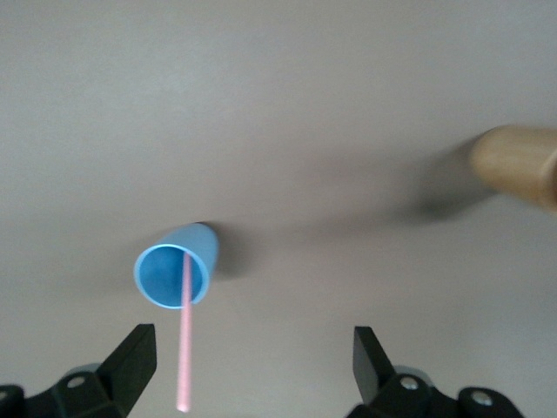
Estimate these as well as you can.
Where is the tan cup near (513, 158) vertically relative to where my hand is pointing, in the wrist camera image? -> Up by 3.6 inches.
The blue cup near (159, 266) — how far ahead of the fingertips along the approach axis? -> 9.7 inches.
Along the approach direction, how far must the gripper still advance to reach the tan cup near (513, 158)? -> 7.4 inches.
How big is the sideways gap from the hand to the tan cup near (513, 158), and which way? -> Right by 9.9 inches.
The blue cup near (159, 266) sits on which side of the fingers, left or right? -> Left.
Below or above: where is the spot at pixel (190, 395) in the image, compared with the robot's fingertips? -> Below.
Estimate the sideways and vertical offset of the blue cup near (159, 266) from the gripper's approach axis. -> Left by 5.3 inches and down by 1.5 inches.
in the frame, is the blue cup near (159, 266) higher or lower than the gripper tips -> Higher.
